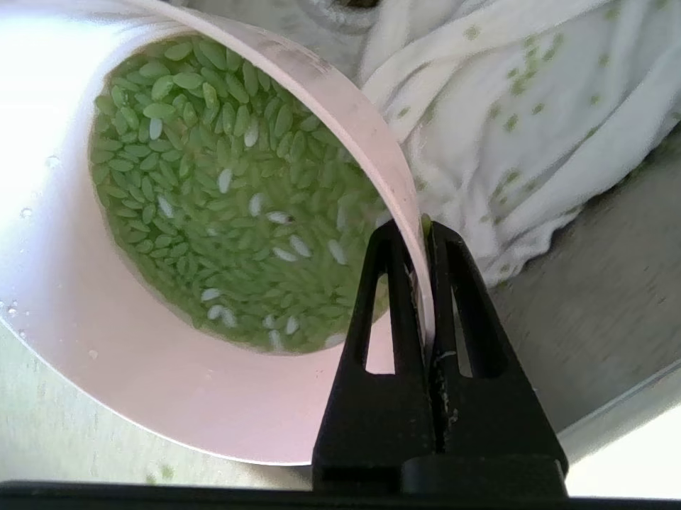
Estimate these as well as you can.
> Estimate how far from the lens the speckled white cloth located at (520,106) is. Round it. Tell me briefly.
Approximately 37 cm.
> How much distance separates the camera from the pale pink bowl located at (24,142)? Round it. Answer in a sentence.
I'd say 16 cm.
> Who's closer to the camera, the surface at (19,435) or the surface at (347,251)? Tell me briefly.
The surface at (347,251).
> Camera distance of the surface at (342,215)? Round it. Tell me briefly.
Roughly 16 cm.
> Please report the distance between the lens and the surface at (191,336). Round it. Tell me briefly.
20 cm from the camera.
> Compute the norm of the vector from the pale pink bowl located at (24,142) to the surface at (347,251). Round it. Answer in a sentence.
That's roughly 12 cm.
